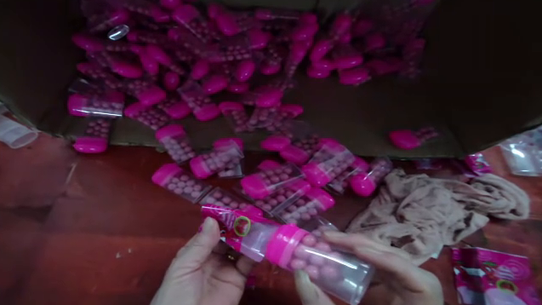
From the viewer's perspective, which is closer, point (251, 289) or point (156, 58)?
point (251, 289)

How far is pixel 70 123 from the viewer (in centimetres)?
32.0

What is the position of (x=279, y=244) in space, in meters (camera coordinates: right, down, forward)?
(0.005, 0.089, 0.197)

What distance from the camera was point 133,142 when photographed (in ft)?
1.118

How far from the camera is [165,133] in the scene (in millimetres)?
340

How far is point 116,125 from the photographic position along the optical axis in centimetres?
34.4

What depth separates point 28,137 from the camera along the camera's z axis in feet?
1.045

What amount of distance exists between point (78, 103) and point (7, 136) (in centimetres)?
11.2

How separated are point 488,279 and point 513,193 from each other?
0.133m

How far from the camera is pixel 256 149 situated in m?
0.360

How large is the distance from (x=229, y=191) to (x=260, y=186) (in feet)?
0.151

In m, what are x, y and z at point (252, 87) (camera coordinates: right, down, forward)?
(-0.030, -0.131, 0.410)

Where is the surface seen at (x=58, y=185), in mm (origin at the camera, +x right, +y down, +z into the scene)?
(-264, 54, 295)

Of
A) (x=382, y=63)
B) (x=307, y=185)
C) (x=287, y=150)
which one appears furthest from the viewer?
(x=382, y=63)

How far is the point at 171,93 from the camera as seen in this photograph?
1.249ft

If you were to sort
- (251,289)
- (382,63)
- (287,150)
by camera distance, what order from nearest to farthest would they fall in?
(251,289) < (287,150) < (382,63)

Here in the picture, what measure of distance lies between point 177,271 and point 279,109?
0.287 m

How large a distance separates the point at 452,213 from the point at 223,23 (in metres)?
0.429

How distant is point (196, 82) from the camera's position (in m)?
0.381

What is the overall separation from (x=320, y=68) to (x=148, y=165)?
1.064ft

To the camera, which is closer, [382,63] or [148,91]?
[148,91]

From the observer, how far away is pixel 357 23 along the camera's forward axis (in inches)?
17.88

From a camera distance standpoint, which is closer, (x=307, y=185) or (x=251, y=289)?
(x=251, y=289)
